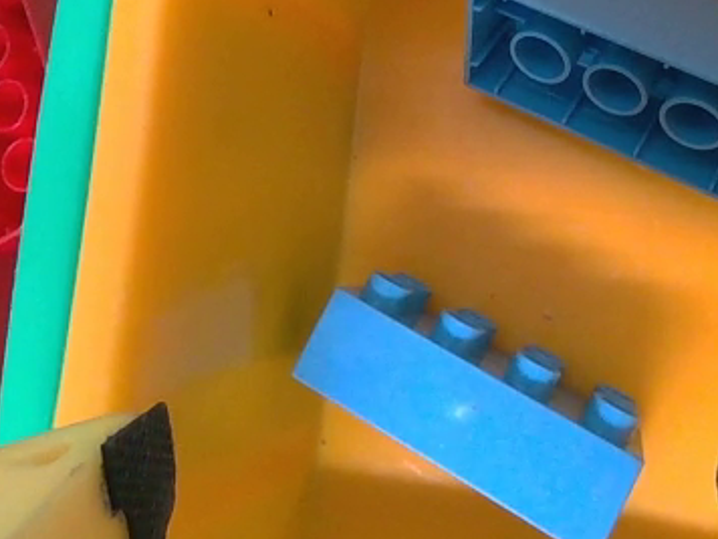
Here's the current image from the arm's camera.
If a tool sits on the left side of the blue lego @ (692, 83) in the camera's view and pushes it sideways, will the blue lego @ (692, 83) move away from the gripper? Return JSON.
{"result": "yes"}

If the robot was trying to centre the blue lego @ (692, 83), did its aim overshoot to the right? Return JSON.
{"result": "no"}

